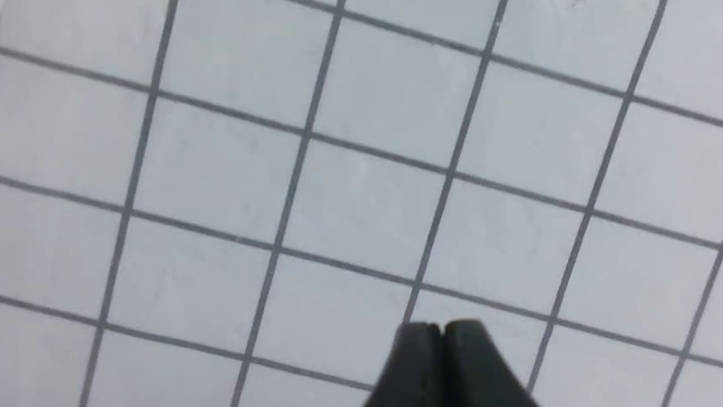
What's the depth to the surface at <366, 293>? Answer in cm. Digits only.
26.3
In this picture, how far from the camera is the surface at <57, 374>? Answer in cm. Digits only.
27.0
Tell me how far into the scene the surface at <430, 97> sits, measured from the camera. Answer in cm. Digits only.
24.7
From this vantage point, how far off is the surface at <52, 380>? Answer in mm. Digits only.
270
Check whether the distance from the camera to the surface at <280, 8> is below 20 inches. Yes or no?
yes
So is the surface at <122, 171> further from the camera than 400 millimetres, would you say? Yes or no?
no
